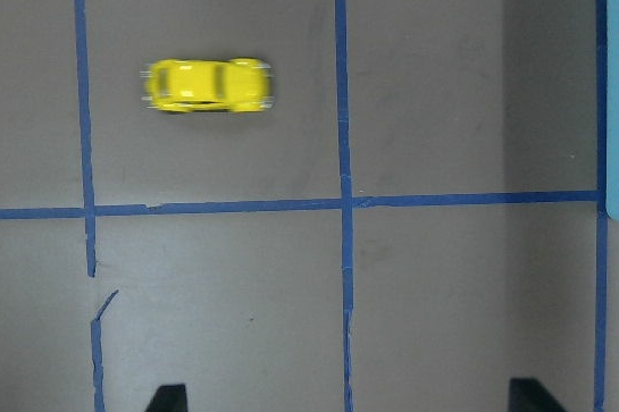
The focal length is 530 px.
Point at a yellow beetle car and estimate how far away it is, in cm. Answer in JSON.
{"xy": [178, 85], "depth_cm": 47.2}
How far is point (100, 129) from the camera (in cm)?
50.3
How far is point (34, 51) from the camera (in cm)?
49.9
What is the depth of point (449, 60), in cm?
49.0
